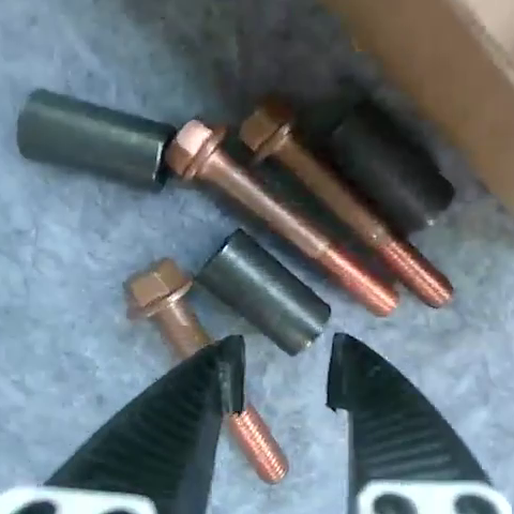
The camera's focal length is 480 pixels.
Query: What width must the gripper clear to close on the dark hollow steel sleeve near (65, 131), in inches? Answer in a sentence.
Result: A grasp on the dark hollow steel sleeve near (65, 131) requires a jaw opening of about 0.7 in.
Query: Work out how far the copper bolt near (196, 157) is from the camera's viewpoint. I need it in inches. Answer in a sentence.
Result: The range from the camera to the copper bolt near (196, 157) is 4.9 in.
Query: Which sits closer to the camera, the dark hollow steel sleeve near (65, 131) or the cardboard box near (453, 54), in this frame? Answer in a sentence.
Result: Comparing how far the dark hollow steel sleeve near (65, 131) and the cardboard box near (453, 54) are from the camera, the nearer is the cardboard box.
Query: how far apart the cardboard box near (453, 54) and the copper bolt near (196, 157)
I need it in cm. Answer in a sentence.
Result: distance from the cardboard box near (453, 54) to the copper bolt near (196, 157) is roughly 6.7 cm
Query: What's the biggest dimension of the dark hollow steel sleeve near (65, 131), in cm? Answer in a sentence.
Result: End to end, the dark hollow steel sleeve near (65, 131) spans about 3.7 cm.
